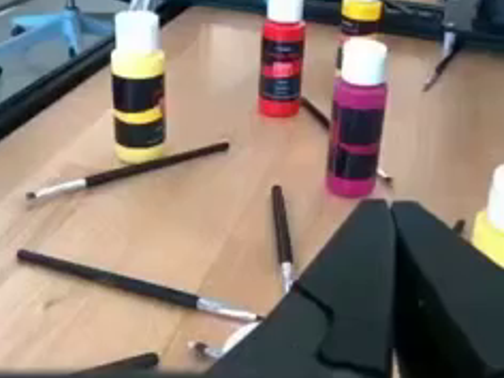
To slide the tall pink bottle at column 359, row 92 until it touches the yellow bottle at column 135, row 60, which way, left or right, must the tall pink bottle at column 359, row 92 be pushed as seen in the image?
left
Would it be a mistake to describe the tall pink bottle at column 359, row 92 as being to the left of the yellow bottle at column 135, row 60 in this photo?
yes
